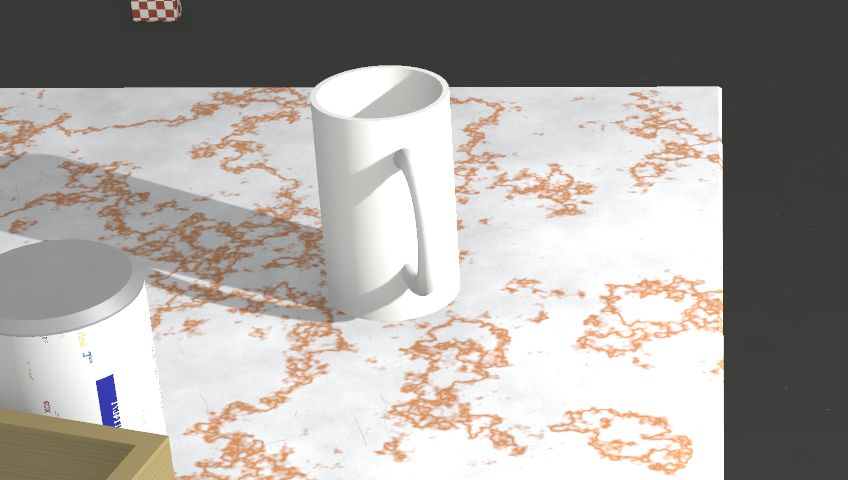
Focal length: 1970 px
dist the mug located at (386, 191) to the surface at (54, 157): 299 mm
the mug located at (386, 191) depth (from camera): 921 mm
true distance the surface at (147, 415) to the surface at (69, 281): 63 mm
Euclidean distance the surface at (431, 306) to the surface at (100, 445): 255 mm
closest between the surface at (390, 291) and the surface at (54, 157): The surface at (390, 291)
